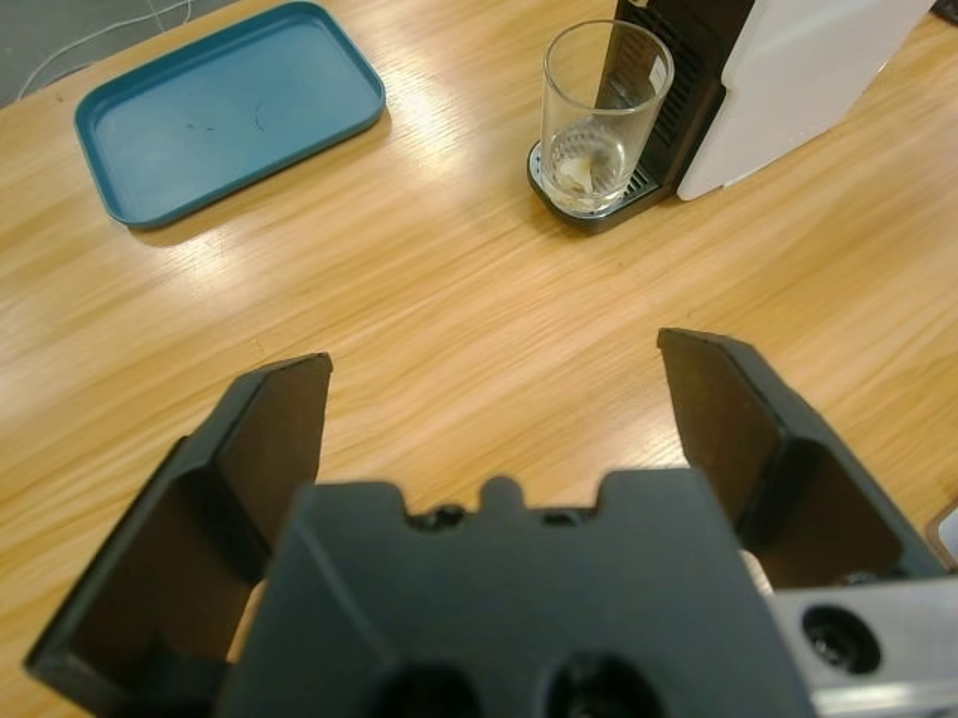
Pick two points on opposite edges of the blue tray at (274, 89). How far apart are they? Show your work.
Real size ≈ 24.2 cm
Opposite edges: (93, 173), (357, 48)
Apparent size = √((357 - 93)² + (173 - 48)²) = 292 px
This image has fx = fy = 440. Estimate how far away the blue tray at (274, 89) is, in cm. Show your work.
Depth = focal length · real size / apparent size = 440 · 24.2 / 292 = 36.5 cm
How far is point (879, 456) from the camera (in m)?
0.289
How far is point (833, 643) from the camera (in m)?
0.049
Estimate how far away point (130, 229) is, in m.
0.341
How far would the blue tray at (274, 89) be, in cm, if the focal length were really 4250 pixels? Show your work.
Depth = focal length · real size / apparent size = 4250 · 24.2 / 292 = 352.2 cm
